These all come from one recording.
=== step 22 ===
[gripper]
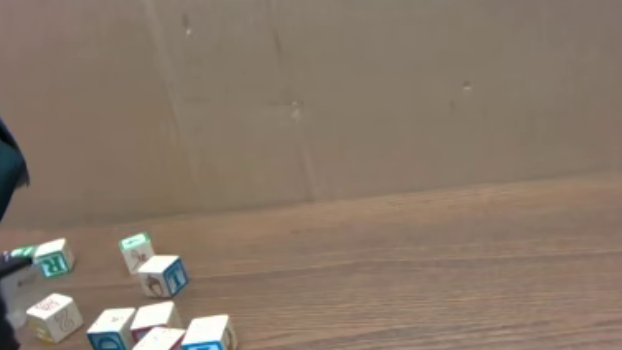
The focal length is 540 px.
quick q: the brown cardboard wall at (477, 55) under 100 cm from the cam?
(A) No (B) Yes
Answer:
B
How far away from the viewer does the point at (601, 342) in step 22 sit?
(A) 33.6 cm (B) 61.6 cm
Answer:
A
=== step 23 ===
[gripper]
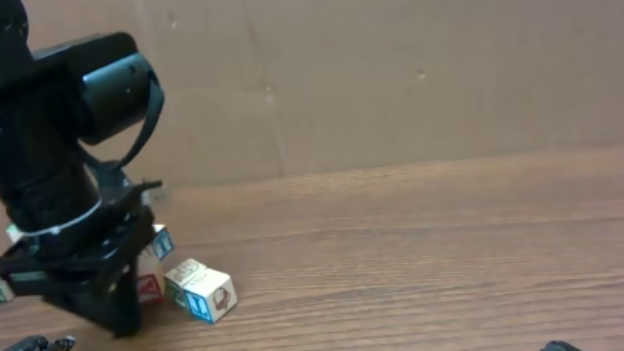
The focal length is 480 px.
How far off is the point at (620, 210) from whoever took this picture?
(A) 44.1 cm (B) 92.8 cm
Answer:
A
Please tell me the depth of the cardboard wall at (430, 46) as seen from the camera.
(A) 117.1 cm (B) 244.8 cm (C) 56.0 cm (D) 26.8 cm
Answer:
C
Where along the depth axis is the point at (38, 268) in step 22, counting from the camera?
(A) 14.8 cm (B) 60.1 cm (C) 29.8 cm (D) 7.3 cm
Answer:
B
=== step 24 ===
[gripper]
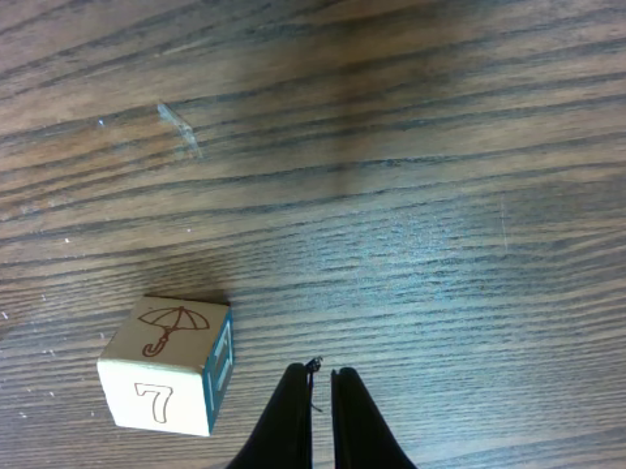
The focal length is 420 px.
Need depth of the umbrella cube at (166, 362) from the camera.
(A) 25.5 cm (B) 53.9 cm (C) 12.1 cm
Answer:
C
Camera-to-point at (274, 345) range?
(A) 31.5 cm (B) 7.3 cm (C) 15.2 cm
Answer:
C
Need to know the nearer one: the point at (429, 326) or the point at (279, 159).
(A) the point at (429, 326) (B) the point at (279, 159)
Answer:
B
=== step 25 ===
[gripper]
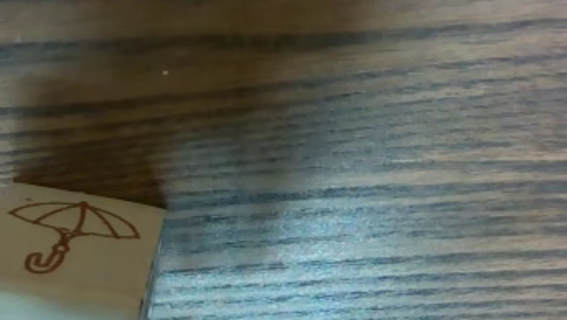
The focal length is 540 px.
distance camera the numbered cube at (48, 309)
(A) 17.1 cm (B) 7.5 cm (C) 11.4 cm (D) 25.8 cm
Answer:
B
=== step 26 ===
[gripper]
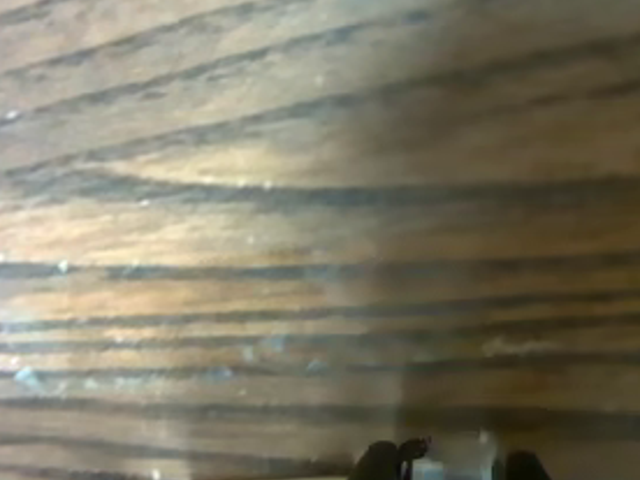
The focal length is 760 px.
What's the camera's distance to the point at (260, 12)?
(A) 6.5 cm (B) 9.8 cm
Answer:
B
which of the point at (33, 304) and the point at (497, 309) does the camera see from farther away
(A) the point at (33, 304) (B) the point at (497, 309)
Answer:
A
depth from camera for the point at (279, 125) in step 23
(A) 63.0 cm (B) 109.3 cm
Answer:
A
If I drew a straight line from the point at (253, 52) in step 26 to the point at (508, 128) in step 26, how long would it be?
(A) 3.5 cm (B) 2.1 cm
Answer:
A
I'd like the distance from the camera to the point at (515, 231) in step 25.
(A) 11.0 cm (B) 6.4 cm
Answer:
A
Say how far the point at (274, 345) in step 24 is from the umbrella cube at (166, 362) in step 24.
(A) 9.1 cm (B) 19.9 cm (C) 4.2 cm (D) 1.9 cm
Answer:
C
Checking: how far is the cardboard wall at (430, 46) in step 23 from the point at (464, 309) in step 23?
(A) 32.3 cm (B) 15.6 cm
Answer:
A
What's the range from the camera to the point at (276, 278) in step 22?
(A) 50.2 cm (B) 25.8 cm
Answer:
A
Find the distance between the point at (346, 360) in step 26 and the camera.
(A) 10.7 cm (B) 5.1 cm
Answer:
A
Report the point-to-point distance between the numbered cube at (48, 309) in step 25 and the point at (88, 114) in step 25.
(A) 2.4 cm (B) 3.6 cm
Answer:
B
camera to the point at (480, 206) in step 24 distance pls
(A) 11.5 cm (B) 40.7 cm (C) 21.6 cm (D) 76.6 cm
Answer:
A
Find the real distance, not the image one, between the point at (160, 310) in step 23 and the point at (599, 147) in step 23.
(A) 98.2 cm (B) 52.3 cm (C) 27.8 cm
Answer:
B
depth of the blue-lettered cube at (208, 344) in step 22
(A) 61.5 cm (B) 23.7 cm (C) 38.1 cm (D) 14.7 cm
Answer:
C
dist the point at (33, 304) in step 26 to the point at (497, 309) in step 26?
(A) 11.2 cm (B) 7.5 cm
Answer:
B
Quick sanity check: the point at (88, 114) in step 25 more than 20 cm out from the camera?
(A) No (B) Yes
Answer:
A
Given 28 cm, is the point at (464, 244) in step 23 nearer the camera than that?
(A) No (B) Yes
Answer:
A
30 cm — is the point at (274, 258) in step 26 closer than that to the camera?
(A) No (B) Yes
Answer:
B
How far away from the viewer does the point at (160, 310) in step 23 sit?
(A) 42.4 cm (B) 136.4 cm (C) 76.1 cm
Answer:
A
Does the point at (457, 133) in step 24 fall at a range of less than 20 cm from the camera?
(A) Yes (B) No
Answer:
A
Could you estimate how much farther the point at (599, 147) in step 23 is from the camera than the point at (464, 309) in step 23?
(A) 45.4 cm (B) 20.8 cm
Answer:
B
